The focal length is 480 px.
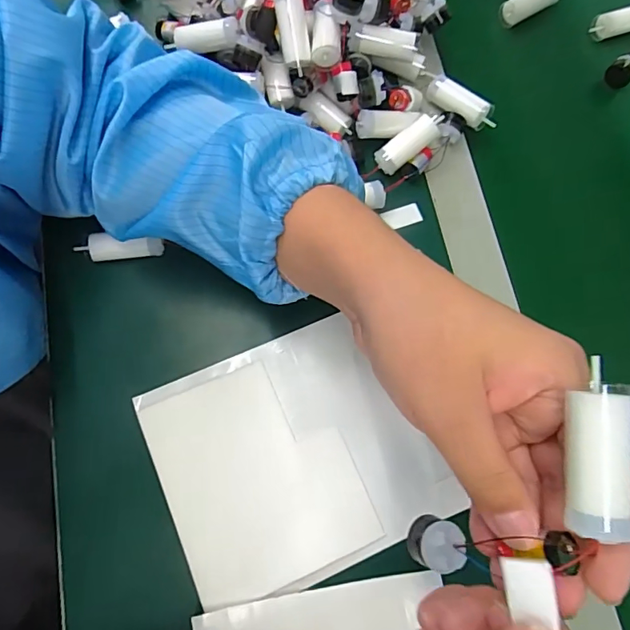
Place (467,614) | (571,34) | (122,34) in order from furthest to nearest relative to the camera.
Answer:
(571,34) > (122,34) > (467,614)

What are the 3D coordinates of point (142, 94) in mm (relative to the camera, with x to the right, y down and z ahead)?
(-92, -118, 248)

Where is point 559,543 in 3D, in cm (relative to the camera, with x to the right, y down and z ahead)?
(9.3, 8.8, 18.9)

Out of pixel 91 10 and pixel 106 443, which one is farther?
pixel 106 443

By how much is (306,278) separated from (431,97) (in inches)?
9.09

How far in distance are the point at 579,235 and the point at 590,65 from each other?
0.18 meters

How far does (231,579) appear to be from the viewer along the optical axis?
0.982ft

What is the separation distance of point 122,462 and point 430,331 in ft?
0.80

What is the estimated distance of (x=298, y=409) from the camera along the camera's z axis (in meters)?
0.33

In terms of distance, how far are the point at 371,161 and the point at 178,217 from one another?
17.2 cm

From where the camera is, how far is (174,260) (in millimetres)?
344

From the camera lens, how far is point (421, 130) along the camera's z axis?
34.8 cm

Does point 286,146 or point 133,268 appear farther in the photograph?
point 133,268

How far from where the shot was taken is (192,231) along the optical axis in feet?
0.87

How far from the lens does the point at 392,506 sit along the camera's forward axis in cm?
32.2

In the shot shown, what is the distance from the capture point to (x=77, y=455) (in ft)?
1.05

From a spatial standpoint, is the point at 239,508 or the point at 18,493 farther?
the point at 239,508

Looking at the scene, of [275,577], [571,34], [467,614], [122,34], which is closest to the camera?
[467,614]

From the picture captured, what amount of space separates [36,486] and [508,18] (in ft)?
1.69

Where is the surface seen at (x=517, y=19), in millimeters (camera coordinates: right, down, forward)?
(179, -262, 418)

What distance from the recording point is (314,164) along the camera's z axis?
0.24 meters

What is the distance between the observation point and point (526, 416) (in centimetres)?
19.6
